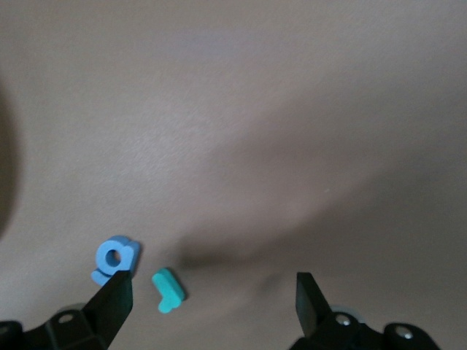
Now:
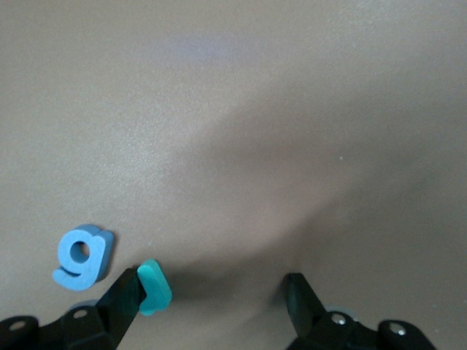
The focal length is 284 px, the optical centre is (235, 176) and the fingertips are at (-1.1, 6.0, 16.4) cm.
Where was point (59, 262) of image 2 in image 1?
[96, 265]
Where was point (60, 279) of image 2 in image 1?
[97, 279]
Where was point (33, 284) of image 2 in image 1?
[75, 281]
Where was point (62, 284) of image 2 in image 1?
[98, 282]
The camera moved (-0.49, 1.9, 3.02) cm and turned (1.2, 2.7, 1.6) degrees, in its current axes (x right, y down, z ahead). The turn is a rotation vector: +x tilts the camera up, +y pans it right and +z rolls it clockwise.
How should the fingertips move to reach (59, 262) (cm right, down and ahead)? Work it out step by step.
Same point in image 1: (96, 265)
Lens distortion: small
Without the rotation = (96, 265) rotated by (-1.2, -2.7, -1.6) degrees = (81, 278)
Disparity in x = 81 - 59 = 22 px
Pixels from centre = 81 - 235 = -154 px
Depth = (focal length * move right - pixels from centre * move ahead) / disparity = (284 * (-0.49) - (-154) * 3.02) / 22 = (-139.16 - (-465.08)) / 22 = 325.92 / 22 = 14.8 cm
Right of the camera ~ -9.3 cm
Down from the camera ~ 4.6 cm
From the fingertips = (right, down, depth) - fingertips = (-9.3, 4.6, 14.8) - (-1.1, 6.0, 16.4) = (-8.2, -1.4, -1.6) cm
Between the fingers? no
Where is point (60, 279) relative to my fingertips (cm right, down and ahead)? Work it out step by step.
Same point in image 1: (97, 279)
Lens distortion: small
Without the rotation = (97, 279) rotated by (-1.2, -2.7, -1.6) degrees = (82, 293)
Disparity in x = 82 - 60 = 22 px
Pixels from centre = 82 - 235 = -153 px
Depth = (focal length * move right - pixels from centre * move ahead) / disparity = (284 * (-0.49) - (-153) * 3.02) / 22 = (-139.16 - (-462.06)) / 22 = 322.9 / 22 = 14.7 cm
Right of the camera ~ -9.2 cm
Down from the camera ~ 5.4 cm
From the fingertips = (right, down, depth) - fingertips = (-9.2, 5.4, 14.7) - (-1.1, 6.0, 16.4) = (-8.1, -0.6, -1.7) cm
Between the fingers? no
